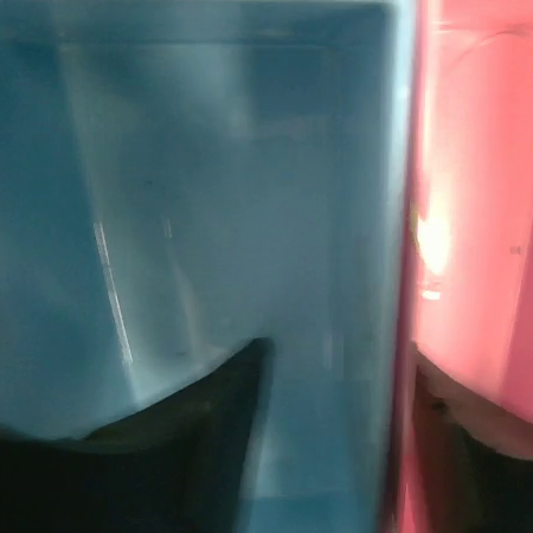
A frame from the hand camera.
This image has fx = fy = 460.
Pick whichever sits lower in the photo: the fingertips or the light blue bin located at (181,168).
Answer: The fingertips are lower in the photo.
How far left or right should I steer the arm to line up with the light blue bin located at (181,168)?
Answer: For the light blue bin located at (181,168): 4.5 centimetres left.
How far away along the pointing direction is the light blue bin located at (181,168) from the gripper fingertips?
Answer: About 3.5 centimetres along the axis.
